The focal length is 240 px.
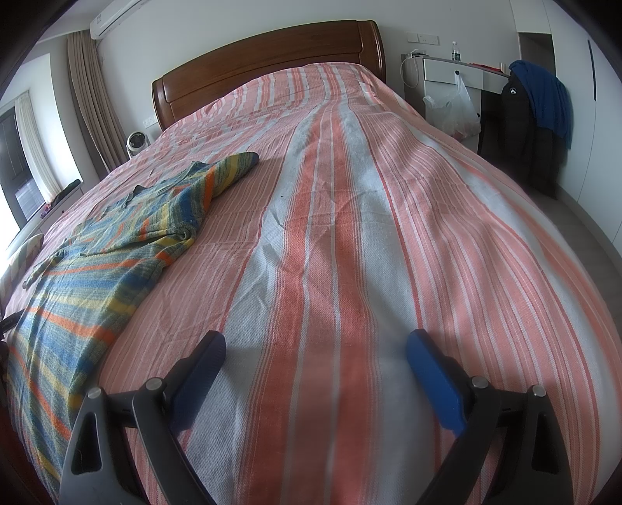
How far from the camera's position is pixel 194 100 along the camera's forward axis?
1.315 meters

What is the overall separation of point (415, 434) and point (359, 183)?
0.192m

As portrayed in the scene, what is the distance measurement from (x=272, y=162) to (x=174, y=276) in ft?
0.634

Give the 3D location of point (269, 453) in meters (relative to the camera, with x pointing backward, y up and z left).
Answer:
(-0.071, -0.072, 0.017)

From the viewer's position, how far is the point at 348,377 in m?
0.090

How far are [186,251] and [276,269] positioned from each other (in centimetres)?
9.1

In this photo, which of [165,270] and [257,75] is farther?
[257,75]

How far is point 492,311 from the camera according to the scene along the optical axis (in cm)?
8.8

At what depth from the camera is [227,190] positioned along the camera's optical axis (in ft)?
0.804

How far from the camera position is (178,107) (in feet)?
4.446

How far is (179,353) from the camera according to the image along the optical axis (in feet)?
0.357

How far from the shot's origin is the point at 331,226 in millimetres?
165

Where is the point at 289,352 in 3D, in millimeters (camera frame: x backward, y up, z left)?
(-104, -39, 11)

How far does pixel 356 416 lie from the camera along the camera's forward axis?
0.255ft

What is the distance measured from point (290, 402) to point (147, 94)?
2501 millimetres

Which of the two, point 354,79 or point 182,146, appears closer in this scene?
point 182,146

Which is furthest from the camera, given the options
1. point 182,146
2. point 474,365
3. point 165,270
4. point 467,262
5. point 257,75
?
point 257,75

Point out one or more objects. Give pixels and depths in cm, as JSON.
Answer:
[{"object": "headboard", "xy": [271, 65], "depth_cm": 115.6}]
